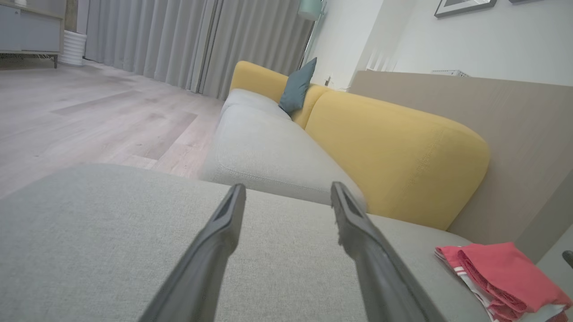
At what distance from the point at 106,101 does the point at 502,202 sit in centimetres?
248.4

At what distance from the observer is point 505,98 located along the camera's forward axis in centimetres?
74.9

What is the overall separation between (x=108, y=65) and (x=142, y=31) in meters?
0.706

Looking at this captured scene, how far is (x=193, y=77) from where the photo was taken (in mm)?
3277

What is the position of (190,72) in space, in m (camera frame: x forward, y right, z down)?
(3.274, -1.447, -1.486)

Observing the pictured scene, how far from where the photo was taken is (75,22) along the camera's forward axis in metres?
2.324

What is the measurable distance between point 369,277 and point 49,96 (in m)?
2.237

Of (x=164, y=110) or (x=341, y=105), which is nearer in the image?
(x=341, y=105)

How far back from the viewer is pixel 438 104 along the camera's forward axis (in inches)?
39.85

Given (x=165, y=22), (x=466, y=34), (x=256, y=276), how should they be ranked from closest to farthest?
(x=256, y=276), (x=466, y=34), (x=165, y=22)

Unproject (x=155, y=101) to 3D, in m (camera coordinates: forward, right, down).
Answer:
(2.184, -1.326, -0.704)

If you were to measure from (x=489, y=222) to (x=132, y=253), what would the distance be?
990 millimetres

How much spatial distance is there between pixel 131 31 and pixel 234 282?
157.54 inches

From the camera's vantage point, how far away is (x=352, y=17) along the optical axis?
211.8 cm

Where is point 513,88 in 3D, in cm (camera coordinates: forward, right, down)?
(72.6, 79.8, -28.9)

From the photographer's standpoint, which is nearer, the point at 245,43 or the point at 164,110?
the point at 164,110

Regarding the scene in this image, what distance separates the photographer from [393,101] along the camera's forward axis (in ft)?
4.313

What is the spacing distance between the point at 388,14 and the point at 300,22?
2.020m

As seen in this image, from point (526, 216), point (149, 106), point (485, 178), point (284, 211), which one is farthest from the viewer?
point (149, 106)

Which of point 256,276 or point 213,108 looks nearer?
point 256,276

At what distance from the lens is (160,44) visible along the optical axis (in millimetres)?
3065

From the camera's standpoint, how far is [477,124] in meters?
0.826

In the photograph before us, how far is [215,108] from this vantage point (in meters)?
2.835
